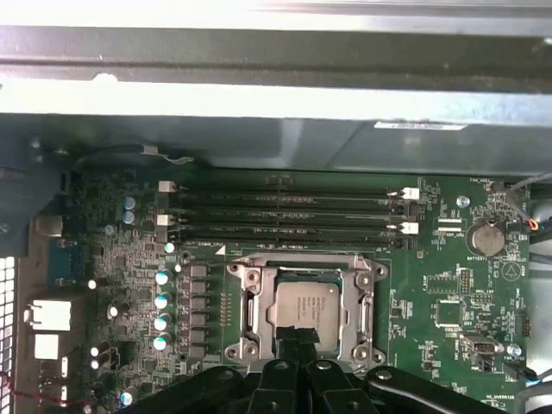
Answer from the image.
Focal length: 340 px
Estimate depth: the spot at pixel <13, 155>. I need it in mm. Digits only.
148
How far away from the viewer does the spot at pixel <315, 390> sit, in mm? Digits only.
101
between the spot at pixel <222, 368> and the spot at pixel <45, 101> which is further from camera
spot at pixel <222, 368>
The spot at pixel <61, 134> or the spot at pixel <398, 380>: which one is nearer the camera?
spot at pixel <398, 380>
Camera distance of the spot at pixel <168, 55>, in mm? Digits only.
74
Between the spot at pixel <45, 101> and the spot at pixel <398, 380>, what's the distance, in mm? Digits only.
123
Give the 3D distance separating the spot at pixel <315, 390> and the spot at pixel <222, 368>. I need it in mm. Digits only.
30
how far is the spot at pixel <13, 155> from the spot at pixel <168, 55> in real life
I need it in mm. Digits only.
119
